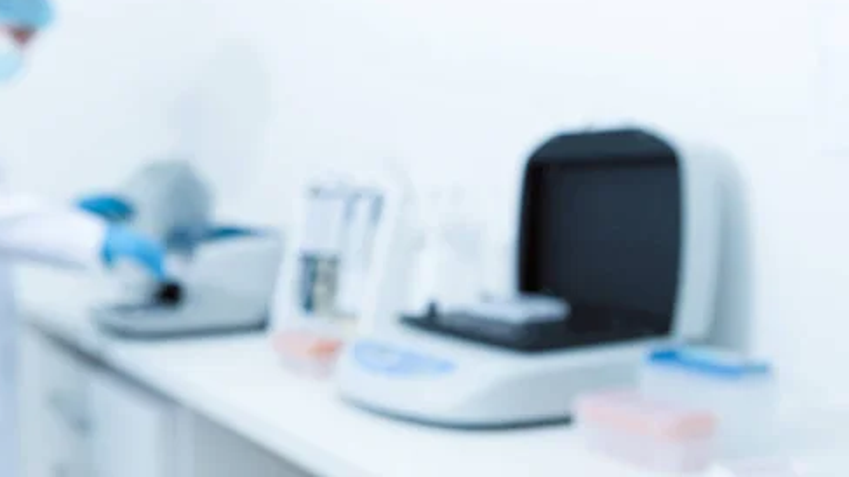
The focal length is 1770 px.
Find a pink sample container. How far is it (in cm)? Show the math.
Location: (307, 352)
Endpoints: (274, 343), (336, 359)
Size in the image = √((336 − 274)² + (359 − 343)²) = 64 px
Physical size ≈ 10.7 cm
Depth = focal length × physical size ÷ size in the image = 1770 × 10.7 ÷ 64 = 295.9 cm
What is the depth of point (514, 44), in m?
3.13
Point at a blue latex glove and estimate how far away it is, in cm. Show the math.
Location: (133, 249)
Endpoints: (106, 237), (162, 263)
Size in the image = √((162 − 106)² + (263 − 237)²) = 62 px
Physical size ≈ 11.0 cm
Depth = focal length × physical size ÷ size in the image = 1770 × 11.0 ÷ 62 = 314.0 cm
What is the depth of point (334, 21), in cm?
370.7
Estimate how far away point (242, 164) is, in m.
4.17
